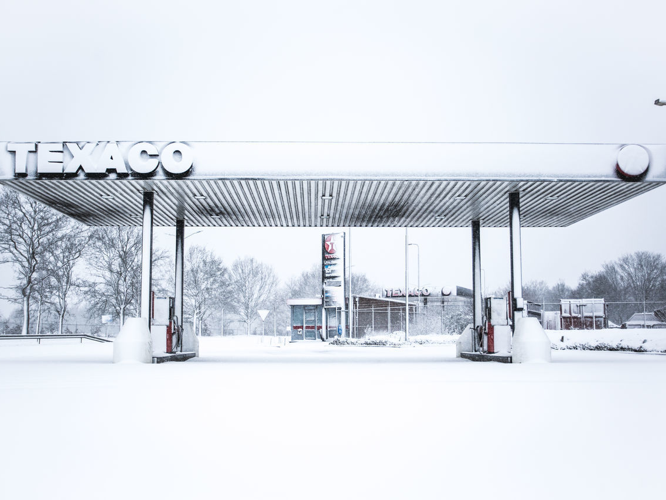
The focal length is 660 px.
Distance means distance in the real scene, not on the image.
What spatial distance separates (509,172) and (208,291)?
53806 mm

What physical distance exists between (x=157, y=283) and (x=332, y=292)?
15129mm

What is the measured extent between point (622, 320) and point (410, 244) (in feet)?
80.6

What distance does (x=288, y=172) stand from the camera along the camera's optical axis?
16.5m

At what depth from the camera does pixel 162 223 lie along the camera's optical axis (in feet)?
80.8

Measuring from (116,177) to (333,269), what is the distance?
3170cm

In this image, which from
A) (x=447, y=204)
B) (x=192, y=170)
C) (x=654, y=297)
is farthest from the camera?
(x=654, y=297)

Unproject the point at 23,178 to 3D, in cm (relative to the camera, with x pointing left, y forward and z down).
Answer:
(754, 1613, -174)

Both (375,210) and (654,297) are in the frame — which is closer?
(375,210)

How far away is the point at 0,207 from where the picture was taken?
42.2 m

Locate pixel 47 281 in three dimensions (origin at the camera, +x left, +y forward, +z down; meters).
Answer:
(20.95, 48.57, 2.32)

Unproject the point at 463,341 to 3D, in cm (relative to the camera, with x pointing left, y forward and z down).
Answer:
(-458, 2333, 322)

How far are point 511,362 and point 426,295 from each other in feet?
172

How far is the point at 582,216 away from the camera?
903 inches

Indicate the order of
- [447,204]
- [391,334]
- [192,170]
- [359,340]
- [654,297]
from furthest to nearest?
[654,297]
[391,334]
[359,340]
[447,204]
[192,170]

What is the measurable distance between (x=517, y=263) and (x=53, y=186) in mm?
12672

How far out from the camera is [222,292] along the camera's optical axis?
232ft

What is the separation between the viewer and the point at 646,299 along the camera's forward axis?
69.7 metres

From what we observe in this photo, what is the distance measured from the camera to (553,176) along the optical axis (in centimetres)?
1673

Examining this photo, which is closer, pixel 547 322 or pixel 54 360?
pixel 54 360

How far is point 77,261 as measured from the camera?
164 ft

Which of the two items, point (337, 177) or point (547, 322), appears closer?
point (337, 177)

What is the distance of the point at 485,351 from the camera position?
831 inches
